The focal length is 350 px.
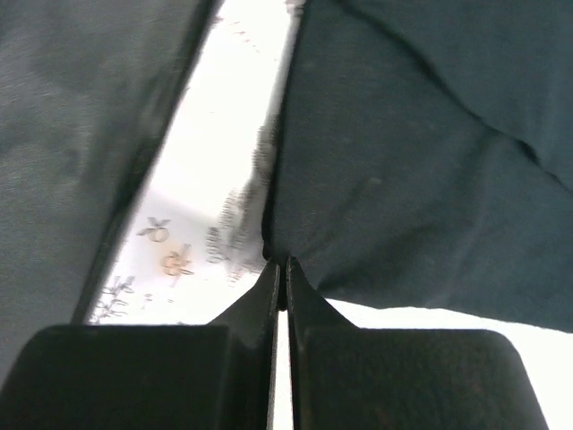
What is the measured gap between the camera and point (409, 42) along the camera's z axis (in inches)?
5.78

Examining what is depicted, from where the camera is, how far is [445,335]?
3.3cm

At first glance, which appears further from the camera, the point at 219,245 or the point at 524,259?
the point at 524,259

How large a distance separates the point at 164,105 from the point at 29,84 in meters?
0.04

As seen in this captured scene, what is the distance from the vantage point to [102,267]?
0.420 ft

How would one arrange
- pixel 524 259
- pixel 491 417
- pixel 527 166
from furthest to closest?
pixel 524 259 > pixel 527 166 > pixel 491 417

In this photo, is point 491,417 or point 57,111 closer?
point 491,417

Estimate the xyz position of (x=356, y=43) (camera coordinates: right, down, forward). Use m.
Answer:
(0.028, -0.070, 0.140)

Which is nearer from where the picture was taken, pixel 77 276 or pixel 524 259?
pixel 77 276

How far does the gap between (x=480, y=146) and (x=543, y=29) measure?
6.3 cm

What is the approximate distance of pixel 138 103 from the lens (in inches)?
4.46

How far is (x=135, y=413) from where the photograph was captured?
2.9cm

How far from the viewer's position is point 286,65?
0.429ft

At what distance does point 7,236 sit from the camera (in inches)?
4.36

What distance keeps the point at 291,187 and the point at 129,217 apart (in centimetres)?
6.4

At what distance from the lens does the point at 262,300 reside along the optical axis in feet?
0.32

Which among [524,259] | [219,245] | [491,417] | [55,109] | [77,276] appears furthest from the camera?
[524,259]

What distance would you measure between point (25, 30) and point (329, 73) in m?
0.10

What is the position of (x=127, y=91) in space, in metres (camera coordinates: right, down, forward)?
(-0.051, -0.040, 0.111)

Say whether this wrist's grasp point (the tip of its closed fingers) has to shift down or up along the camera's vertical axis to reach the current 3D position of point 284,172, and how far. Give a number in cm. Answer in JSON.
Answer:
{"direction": "up", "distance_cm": 3.8}

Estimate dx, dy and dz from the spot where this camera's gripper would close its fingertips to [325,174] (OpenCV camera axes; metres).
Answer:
(0.018, -0.039, 0.005)

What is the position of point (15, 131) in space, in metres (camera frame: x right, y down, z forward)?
(-0.079, -0.026, 0.102)

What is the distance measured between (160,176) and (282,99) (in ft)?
0.18

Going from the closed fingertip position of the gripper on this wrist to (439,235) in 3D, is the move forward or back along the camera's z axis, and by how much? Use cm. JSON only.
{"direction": "forward", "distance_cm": 4.8}

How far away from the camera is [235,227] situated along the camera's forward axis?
14.6 cm

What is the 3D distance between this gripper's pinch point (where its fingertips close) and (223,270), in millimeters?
26

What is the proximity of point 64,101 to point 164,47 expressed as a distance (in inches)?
1.36
